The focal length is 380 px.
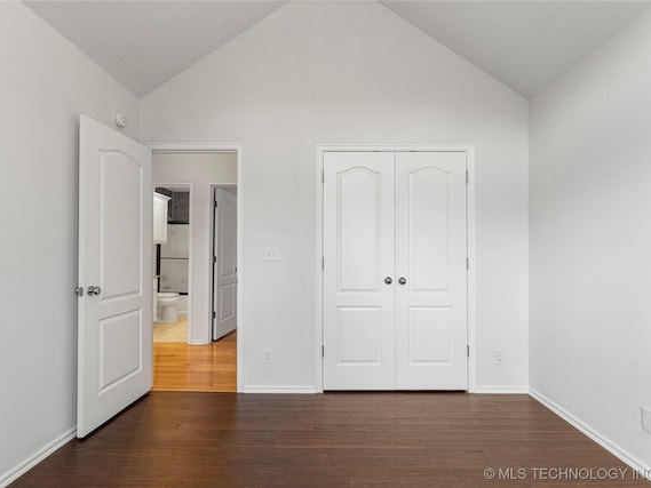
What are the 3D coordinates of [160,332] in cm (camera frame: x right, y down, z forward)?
(-239, 128, 554)

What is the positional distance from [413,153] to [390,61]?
81 cm

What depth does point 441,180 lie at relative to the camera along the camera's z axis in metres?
3.20

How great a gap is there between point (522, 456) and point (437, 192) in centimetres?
195

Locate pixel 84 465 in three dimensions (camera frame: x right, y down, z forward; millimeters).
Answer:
(-1342, 1233, 2122)

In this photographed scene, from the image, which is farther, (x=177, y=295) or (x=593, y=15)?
(x=177, y=295)

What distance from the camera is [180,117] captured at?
10.5 feet

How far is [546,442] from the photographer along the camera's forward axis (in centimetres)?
237

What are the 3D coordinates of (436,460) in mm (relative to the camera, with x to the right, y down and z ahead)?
(632, 1231, 2166)

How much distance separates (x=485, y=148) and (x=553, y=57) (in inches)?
30.5

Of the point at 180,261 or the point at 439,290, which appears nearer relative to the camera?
the point at 439,290

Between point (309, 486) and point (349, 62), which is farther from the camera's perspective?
point (349, 62)

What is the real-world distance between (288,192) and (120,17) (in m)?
1.61

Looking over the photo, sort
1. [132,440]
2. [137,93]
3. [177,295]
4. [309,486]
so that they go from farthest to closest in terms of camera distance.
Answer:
[177,295] > [137,93] > [132,440] > [309,486]

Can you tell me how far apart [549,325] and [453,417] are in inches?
40.5

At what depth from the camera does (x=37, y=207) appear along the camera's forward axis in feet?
7.07

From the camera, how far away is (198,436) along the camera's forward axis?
8.00 ft

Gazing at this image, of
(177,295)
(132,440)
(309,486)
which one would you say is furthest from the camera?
(177,295)

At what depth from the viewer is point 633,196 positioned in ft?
6.92

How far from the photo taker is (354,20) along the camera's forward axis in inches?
126

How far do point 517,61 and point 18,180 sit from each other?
11.0ft

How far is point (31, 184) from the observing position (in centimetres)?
212

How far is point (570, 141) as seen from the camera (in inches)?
105
